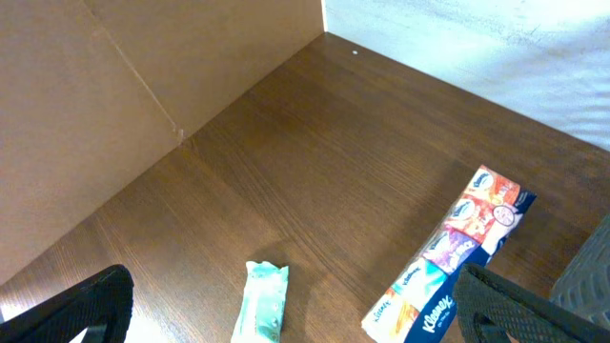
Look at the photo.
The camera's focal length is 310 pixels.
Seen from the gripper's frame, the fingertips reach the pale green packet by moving 5.4 cm to the left, 25.3 cm down and 19.4 cm forward.
